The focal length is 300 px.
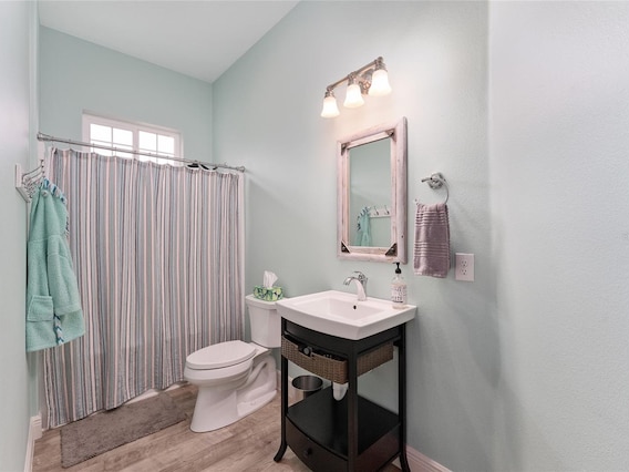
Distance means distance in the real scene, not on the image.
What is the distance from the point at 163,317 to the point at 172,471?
3.70 ft

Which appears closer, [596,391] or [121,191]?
[596,391]

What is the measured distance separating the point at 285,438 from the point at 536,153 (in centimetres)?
185

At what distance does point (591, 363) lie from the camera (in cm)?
109

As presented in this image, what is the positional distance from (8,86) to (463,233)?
1873 millimetres

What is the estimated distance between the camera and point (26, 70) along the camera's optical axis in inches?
60.3

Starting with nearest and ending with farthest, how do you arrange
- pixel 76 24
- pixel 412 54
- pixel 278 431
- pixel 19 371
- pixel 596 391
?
pixel 596 391 → pixel 19 371 → pixel 412 54 → pixel 278 431 → pixel 76 24

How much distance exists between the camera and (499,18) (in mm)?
1325

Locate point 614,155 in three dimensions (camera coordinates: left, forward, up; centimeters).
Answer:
(-101, 105, 27)

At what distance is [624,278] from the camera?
103 cm

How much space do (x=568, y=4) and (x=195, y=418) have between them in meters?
2.81

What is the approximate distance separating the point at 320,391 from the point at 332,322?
845mm

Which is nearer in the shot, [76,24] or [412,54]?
[412,54]

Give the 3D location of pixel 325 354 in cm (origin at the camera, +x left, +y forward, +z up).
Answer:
(-5, 147, -57)

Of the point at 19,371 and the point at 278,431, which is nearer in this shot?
the point at 19,371

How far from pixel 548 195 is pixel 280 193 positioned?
1806mm

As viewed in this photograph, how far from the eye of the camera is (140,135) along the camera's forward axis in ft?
9.88

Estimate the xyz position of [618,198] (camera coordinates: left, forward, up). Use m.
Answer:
(-1.01, 1.04, 0.12)

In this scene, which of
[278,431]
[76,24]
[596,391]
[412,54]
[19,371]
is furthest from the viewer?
[76,24]

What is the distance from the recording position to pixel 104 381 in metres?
2.18

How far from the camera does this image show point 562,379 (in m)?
1.16

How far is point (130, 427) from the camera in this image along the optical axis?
1.98m

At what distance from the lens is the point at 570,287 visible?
1.14 meters
